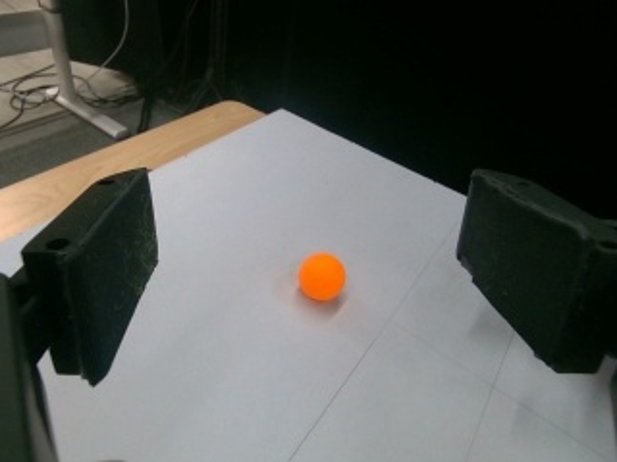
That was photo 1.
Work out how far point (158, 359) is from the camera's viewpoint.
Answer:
about 11.6 inches
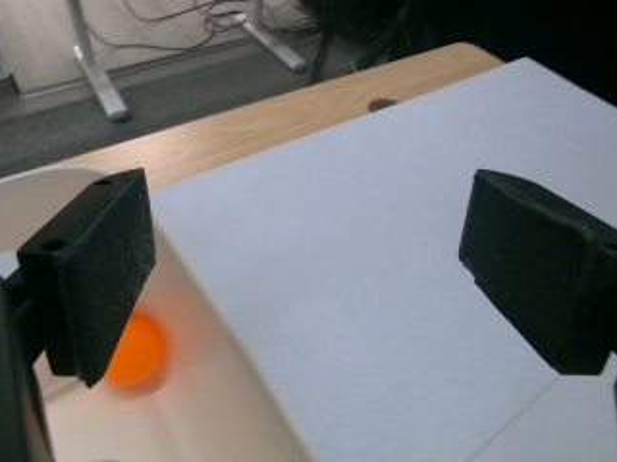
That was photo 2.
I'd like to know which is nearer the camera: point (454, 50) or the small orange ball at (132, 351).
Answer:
the small orange ball at (132, 351)
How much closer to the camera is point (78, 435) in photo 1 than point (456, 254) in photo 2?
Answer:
4.5 inches
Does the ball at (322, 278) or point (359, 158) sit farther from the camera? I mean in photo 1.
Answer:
point (359, 158)
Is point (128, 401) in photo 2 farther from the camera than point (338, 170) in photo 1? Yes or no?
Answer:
no
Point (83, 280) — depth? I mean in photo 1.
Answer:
about 2.8 inches
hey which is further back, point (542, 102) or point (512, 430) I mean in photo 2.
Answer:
point (542, 102)
